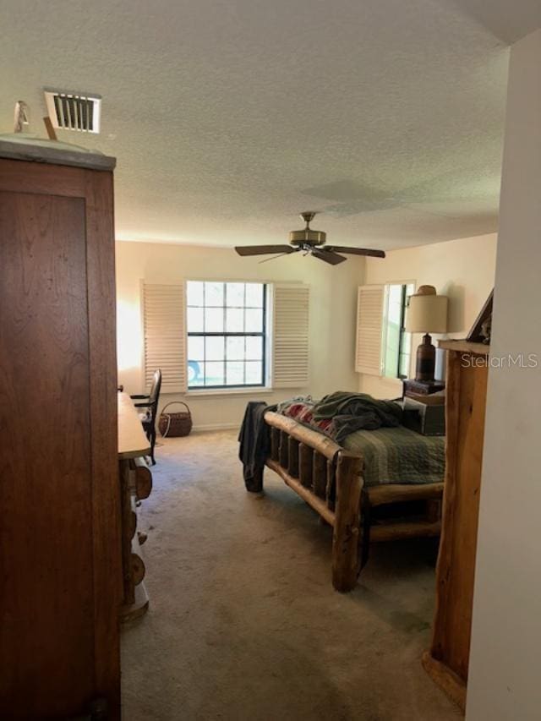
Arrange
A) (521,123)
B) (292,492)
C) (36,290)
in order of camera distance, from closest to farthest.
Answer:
1. (36,290)
2. (521,123)
3. (292,492)

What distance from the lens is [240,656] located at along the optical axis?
232 centimetres

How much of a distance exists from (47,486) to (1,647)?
412 mm

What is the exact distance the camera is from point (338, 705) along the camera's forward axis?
2037 mm

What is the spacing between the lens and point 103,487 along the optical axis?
3.97 feet

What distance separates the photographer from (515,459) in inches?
58.1

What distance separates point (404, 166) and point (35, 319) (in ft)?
7.48

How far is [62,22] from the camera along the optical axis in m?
1.38

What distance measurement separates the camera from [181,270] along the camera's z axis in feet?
20.2

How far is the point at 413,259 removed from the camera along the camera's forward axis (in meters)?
5.88

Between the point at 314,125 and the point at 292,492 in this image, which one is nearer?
the point at 314,125

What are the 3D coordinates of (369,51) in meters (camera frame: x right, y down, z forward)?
(0.31, -0.98, 1.52)

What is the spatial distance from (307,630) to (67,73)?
8.90 ft

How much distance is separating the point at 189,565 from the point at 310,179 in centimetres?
258

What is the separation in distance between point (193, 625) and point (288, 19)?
268 cm

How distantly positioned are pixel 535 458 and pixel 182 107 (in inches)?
72.4

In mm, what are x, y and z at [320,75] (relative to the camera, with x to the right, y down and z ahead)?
(176, -997, 1681)

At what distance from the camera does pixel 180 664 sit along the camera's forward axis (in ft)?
7.39

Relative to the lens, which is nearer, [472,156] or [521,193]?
[521,193]

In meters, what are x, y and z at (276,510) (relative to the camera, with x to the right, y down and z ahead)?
(0.05, 1.24, 3.97)

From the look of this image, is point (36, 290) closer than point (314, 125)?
Yes

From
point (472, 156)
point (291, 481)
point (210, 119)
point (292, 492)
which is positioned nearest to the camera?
point (210, 119)

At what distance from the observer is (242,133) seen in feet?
7.41
